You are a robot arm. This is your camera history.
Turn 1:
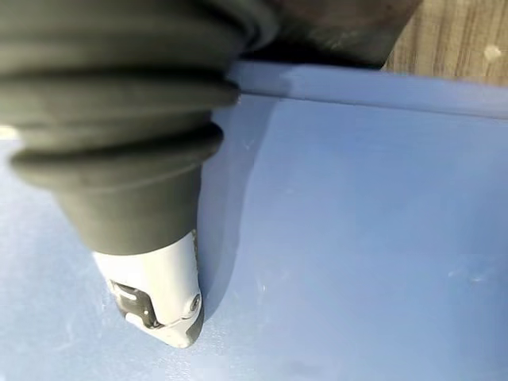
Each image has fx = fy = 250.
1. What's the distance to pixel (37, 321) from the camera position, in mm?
Roughly 183 millimetres from the viewpoint.
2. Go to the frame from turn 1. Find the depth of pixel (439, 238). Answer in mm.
It's roughly 177 millimetres from the lens.
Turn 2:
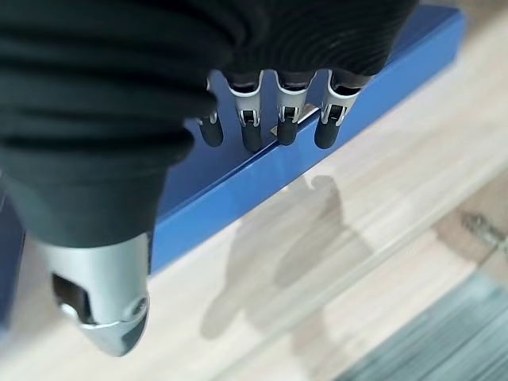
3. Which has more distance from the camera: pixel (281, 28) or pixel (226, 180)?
I'd go with pixel (226, 180).
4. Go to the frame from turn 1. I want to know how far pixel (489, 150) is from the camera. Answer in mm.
About 167 millimetres.
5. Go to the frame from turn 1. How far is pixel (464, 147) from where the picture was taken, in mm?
Pixel (464, 147) sits about 170 millimetres away.
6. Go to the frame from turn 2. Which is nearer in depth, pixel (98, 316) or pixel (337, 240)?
The nearer one is pixel (98, 316).
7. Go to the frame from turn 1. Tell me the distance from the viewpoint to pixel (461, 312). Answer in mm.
Pixel (461, 312) sits about 179 millimetres away.
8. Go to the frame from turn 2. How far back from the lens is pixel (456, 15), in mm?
It's roughly 199 millimetres from the lens.
